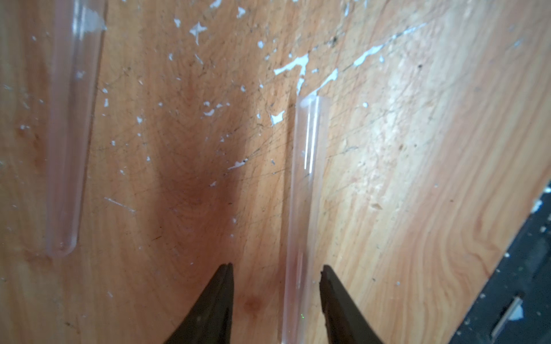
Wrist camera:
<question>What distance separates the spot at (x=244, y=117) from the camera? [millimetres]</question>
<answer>97</answer>
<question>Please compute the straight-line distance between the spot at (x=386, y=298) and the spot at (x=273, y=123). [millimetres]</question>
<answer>113</answer>
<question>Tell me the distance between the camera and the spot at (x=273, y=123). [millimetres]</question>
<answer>96</answer>
